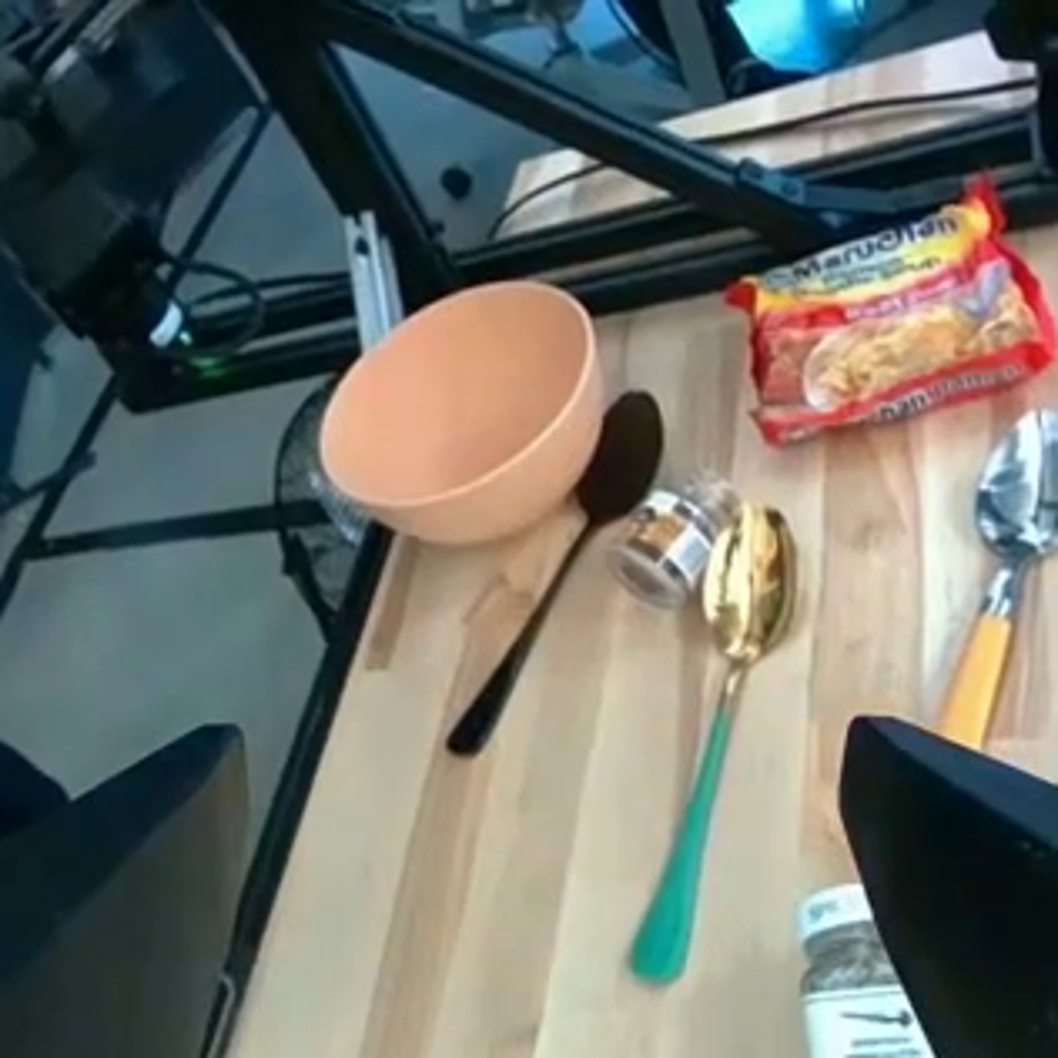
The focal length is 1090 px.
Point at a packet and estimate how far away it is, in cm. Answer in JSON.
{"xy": [898, 323], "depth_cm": 48.8}
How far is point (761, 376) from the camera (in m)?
0.514
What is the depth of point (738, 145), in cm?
67.9
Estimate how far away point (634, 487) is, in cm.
53.4
